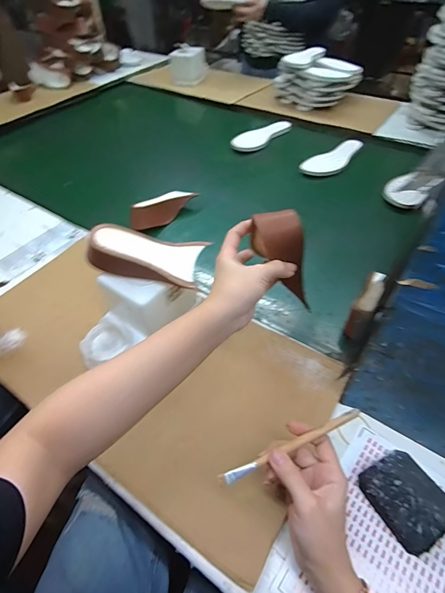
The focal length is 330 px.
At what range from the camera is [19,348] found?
511 millimetres

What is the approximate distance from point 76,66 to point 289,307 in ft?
4.437

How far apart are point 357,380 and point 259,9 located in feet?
4.384

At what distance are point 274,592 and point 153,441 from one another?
0.649 feet

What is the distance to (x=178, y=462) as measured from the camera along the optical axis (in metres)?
0.399

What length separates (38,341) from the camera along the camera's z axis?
524 mm

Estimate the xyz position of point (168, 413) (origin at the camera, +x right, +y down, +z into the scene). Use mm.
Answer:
(-72, 155, 433)

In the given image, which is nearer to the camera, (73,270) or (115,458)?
(115,458)

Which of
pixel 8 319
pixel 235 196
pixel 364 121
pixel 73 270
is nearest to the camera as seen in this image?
pixel 8 319

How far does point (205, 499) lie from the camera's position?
37.2 centimetres

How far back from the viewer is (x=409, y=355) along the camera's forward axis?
12.74 inches

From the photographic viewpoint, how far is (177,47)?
4.261 ft

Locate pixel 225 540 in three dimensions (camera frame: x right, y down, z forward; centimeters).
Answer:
(0.3, 25.8, 34.7)

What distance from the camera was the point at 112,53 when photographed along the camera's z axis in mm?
1351

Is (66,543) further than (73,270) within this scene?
No

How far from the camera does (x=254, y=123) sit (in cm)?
116.6

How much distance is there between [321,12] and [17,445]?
1639mm

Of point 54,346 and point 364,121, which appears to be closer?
point 54,346

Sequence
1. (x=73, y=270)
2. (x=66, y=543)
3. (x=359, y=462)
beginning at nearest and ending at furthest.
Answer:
(x=359, y=462) → (x=66, y=543) → (x=73, y=270)

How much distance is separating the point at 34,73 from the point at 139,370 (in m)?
1.471

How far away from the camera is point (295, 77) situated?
1.058m

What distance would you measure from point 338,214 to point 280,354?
18.56 inches

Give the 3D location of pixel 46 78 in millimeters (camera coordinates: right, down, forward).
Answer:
(-679, -839, 1264)
